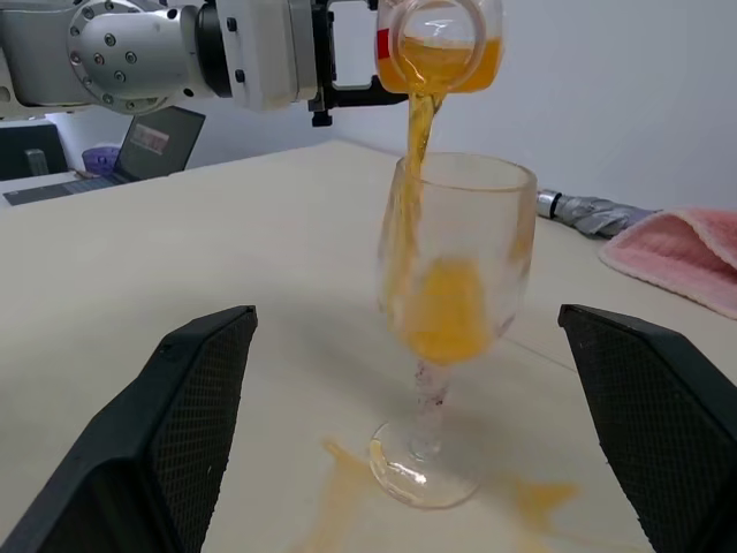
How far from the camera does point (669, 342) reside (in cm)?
7.4

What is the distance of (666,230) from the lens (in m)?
0.512

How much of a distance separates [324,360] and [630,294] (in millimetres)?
321

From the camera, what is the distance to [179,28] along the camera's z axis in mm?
239

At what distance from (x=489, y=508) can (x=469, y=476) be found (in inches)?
0.83

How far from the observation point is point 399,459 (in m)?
0.271

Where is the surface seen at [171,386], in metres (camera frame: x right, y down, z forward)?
(-0.028, 0.016, 0.066)

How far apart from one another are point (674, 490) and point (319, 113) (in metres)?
0.243

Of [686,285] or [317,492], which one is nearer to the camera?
[317,492]

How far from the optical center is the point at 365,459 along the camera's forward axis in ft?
0.887

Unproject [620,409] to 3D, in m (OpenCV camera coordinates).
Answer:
(0.046, 0.024, 0.081)

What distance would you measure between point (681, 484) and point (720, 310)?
1.517 feet

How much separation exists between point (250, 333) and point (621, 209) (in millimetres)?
586

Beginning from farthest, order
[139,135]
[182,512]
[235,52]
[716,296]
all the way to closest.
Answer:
[139,135] > [716,296] > [235,52] > [182,512]

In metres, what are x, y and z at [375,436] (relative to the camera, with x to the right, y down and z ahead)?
(0.007, 0.100, 0.286)

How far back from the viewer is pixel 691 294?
1.456ft

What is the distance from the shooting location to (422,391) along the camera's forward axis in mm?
254

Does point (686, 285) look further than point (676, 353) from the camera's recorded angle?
Yes

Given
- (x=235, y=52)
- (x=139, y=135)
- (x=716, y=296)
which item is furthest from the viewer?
(x=139, y=135)

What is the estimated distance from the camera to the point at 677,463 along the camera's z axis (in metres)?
0.066

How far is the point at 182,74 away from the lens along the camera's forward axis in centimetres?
24.9

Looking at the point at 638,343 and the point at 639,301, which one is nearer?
the point at 638,343

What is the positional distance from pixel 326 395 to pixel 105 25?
256mm
